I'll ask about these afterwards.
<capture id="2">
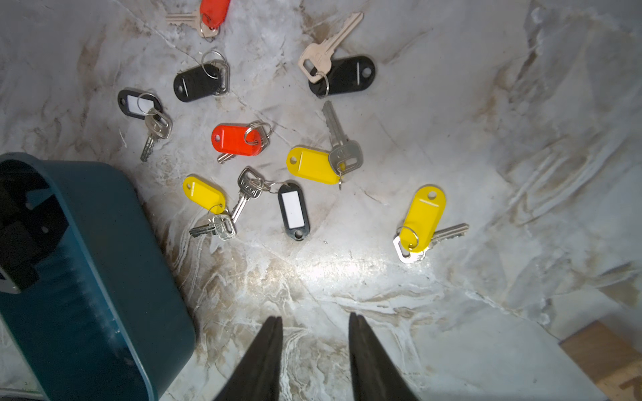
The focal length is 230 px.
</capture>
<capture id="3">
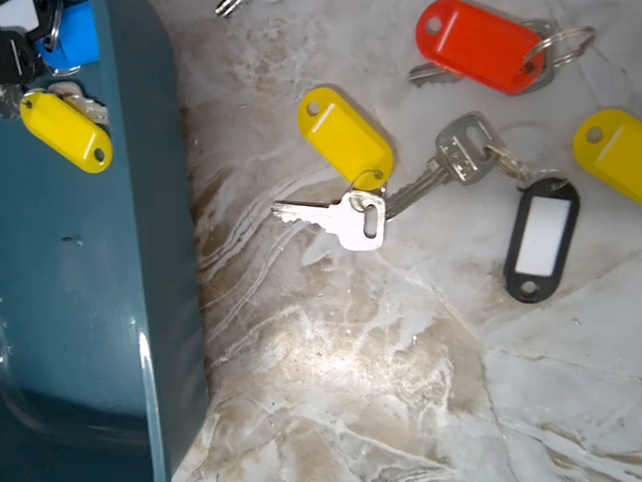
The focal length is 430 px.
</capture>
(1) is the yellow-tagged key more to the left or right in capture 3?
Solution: Right
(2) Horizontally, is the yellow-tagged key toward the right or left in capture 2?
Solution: Left
